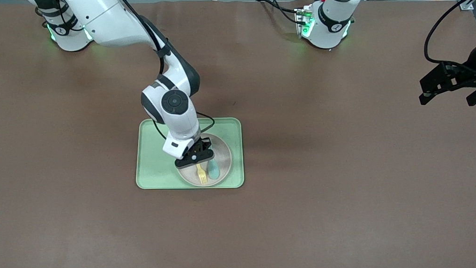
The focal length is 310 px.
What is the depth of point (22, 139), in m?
1.17
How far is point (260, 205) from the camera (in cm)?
106.2
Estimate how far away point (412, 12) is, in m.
1.35
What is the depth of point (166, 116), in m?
0.78
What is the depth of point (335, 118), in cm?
117.2
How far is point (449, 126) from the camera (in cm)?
115.2
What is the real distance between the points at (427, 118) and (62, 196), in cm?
137.9
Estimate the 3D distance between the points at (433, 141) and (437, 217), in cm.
27.9
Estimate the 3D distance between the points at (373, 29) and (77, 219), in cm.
140.5
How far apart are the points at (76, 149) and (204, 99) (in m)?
0.52
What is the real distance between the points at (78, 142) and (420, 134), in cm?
127.4
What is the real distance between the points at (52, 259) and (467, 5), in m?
1.96
